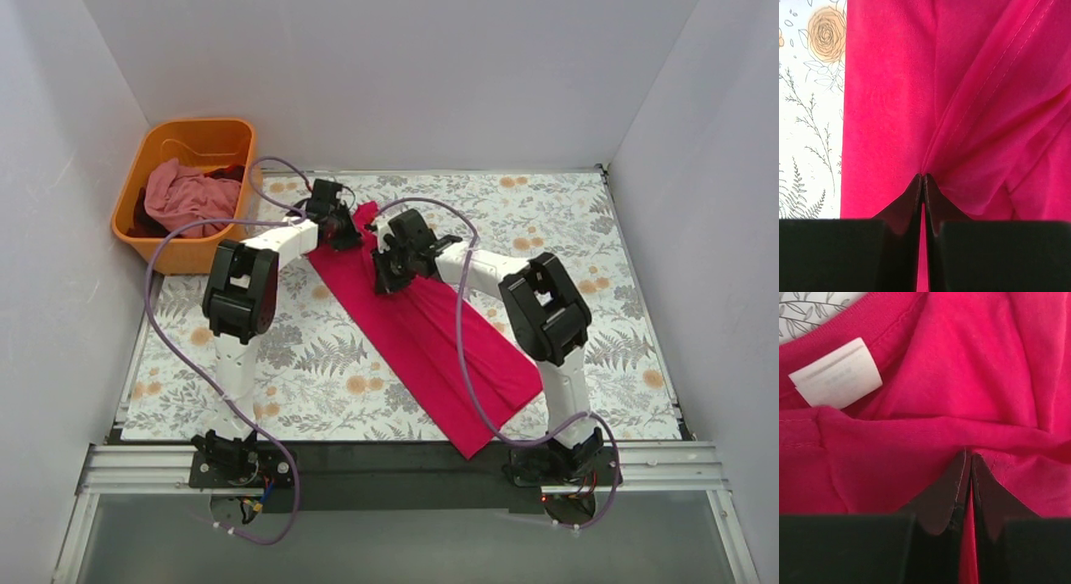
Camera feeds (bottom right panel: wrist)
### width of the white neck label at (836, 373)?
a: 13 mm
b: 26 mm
b: 26 mm

